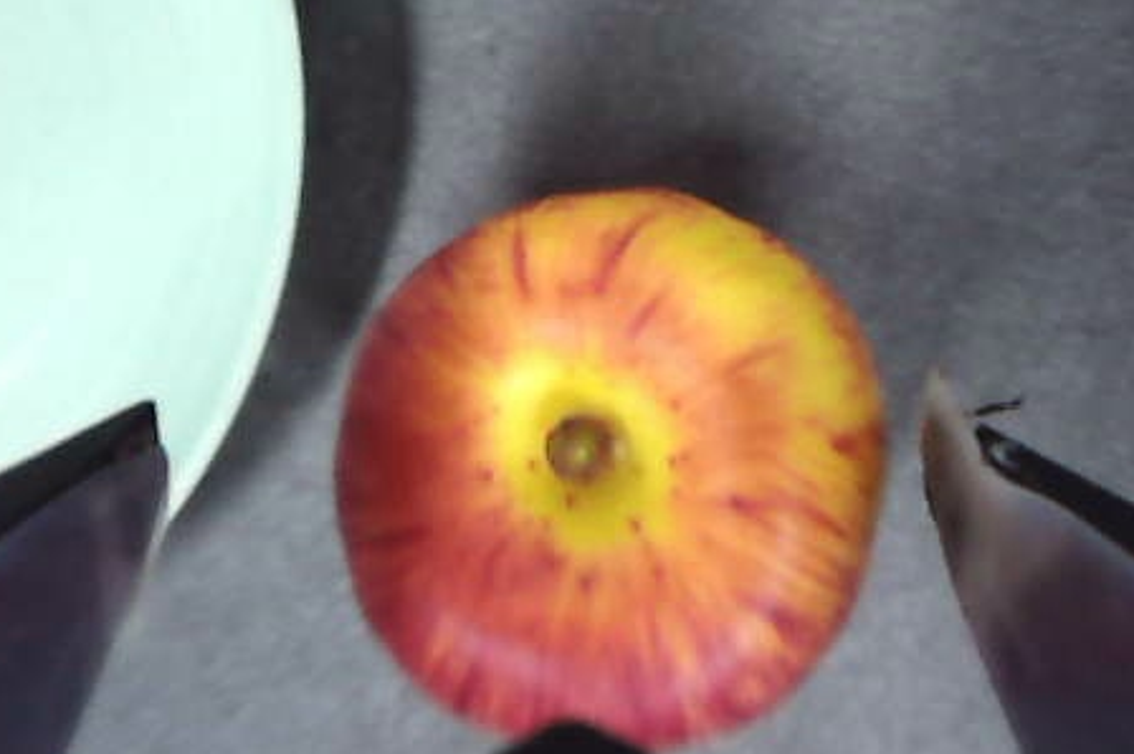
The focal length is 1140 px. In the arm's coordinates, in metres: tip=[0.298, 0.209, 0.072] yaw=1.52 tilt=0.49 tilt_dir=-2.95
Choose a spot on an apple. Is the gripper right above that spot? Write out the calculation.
Apple: pixel (608, 459)
Going straight down, the gripper lands at: (553, 433)
Error right in the picture ≈ 0.007 m
Error up in the picture ≈ -0.003 m
Picture right, in the arm's axes = (cos(yaw), sin(yaw)) = (cos(1.52), sin(1.52)) = (0.051, 0.999)
Picture up, in the arm's axes = (-sin(yaw), cos(yaw)) = (-0.999, 0.051)
Move = error right * picture right + error up * picture up = 0.007 * (0.051, 0.999) + (-0.003) * (-0.999, 0.051) = (0.003, 0.007) m
Goal = tip + move = (0.298, 0.209) + (0.003, 0.007) = (0.301, 0.216) m
Distance to move = sqrt(0.003^2 + 0.007^2) = 0.008 m
Lined up (within 0.02 m)? 0.008 < 0.02, so yes
